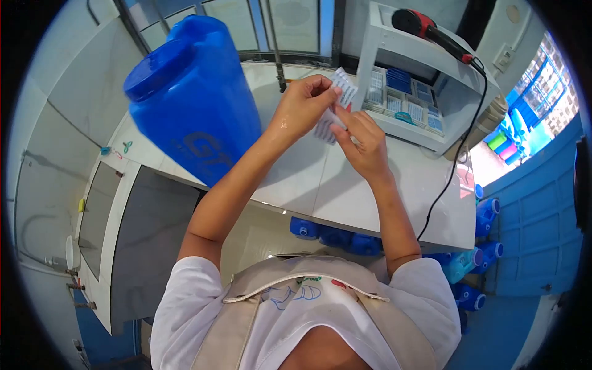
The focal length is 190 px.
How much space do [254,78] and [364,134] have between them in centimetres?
64.7

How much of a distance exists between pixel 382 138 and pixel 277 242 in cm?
188.7

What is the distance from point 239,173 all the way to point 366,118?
19.2cm

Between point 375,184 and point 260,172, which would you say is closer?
point 260,172

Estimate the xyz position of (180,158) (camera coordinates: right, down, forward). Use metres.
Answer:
(-0.224, -0.049, 0.301)

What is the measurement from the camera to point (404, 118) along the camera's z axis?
0.498 metres

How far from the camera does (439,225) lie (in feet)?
1.520

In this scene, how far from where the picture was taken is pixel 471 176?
52.2cm

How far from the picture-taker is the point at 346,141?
24.8 centimetres

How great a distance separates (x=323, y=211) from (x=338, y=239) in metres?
0.548

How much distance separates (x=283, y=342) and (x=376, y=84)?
0.711 meters

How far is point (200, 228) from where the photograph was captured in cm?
25.7

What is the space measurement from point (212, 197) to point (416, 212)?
0.532 meters

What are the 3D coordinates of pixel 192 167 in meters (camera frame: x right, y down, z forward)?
(-0.214, -0.034, 0.333)

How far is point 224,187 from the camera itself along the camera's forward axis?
0.819 feet

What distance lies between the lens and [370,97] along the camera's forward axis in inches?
20.89

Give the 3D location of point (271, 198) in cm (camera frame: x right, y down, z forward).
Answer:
(-8.3, 3.8, 53.4)

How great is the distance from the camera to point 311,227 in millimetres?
980

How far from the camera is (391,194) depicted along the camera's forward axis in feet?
0.955
